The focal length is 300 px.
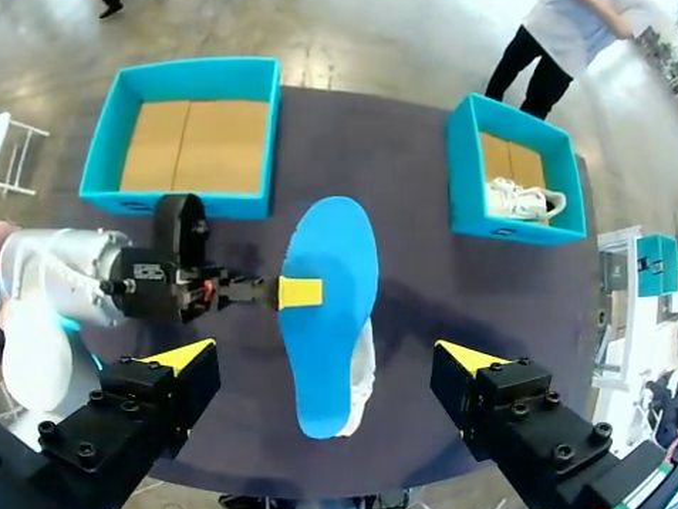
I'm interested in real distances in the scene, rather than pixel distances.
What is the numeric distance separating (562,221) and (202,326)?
931 mm

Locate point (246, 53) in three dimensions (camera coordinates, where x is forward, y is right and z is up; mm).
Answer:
(1454, -553, 1214)

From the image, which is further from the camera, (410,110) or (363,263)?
(410,110)

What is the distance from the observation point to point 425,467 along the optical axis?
1.924ft

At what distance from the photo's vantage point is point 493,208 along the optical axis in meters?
0.598

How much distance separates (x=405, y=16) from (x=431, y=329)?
2250 mm

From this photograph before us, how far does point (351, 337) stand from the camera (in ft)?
0.900

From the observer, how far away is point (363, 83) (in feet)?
5.087

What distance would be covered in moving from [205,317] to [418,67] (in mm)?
1907

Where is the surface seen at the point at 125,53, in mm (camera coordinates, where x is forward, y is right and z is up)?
(1321, -1474, 1377)

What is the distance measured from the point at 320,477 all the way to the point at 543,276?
76.7 cm

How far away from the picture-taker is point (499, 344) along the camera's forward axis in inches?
25.67

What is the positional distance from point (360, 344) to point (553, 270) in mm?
627

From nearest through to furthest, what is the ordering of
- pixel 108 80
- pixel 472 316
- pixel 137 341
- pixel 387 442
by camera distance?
pixel 137 341 → pixel 387 442 → pixel 472 316 → pixel 108 80

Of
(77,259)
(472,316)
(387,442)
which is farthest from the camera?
(472,316)

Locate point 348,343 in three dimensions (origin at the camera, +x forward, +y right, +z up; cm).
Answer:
(27.5, 1.0, -8.4)

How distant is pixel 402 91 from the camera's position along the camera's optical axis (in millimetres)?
1587

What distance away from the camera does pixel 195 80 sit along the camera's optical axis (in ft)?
1.691

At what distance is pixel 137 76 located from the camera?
1.489 ft

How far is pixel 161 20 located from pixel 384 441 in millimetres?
2657

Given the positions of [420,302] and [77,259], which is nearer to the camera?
[77,259]

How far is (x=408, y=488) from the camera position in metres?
0.575

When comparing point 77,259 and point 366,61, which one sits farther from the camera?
point 366,61
